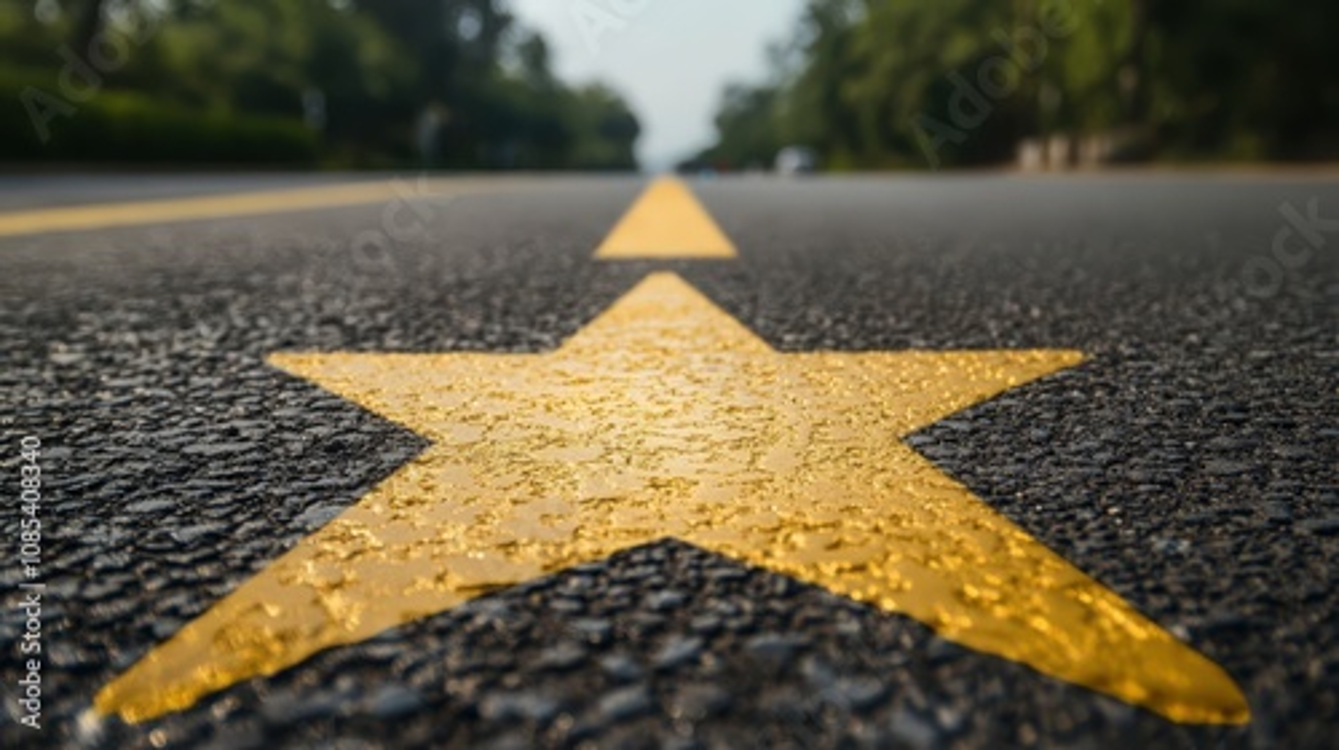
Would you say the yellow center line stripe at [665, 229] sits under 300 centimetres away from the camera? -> yep
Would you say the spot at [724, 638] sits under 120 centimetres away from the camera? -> yep
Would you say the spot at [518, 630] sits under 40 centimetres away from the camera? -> nope
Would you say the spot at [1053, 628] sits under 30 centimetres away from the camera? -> nope
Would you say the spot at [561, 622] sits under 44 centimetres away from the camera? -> nope
